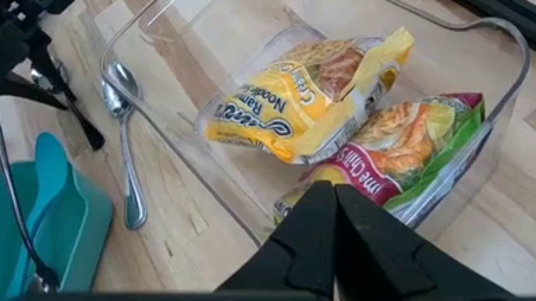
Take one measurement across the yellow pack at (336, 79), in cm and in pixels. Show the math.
True span ≈ 11.5 cm
Edge pixels: (253, 145), (402, 28)
Span in pixels = √((402 - 253)² + (145 - 28)²) = 189 px
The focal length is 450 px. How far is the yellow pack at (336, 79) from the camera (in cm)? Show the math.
Distance from the camera = focal length × true span / span in pixels = 450 × 11.5 / 189 = 27.4 cm
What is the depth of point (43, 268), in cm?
36.4
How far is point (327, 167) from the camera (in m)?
0.261
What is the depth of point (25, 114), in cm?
51.3
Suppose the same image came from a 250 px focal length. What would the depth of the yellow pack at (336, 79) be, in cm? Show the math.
Distance from the camera = focal length × true span / span in pixels = 250 × 11.5 / 189 = 15.2 cm
